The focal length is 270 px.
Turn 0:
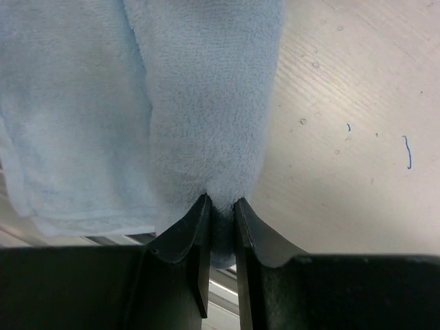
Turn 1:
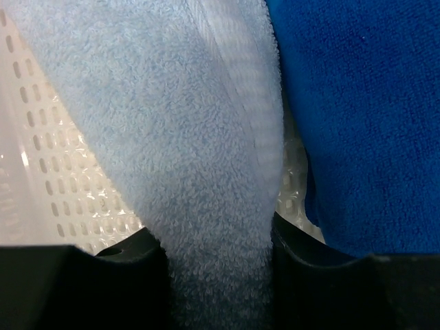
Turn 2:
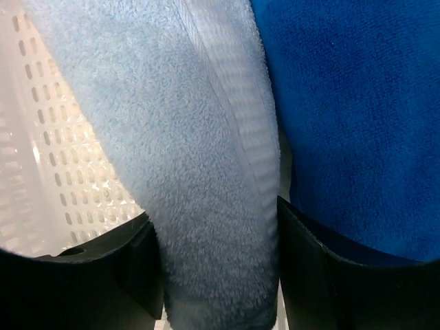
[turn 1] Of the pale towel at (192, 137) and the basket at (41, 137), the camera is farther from the basket.
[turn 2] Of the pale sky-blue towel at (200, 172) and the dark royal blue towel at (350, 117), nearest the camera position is the pale sky-blue towel.
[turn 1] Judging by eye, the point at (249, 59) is 9.1 cm from the camera.
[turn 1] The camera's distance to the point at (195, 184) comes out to 8.0 cm.
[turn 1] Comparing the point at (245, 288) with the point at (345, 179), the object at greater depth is the point at (345, 179).
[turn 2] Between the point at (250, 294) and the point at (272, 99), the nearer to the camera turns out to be the point at (250, 294).
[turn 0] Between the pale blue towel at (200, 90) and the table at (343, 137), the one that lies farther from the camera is the table.
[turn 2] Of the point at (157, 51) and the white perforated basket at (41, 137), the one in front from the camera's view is the point at (157, 51).
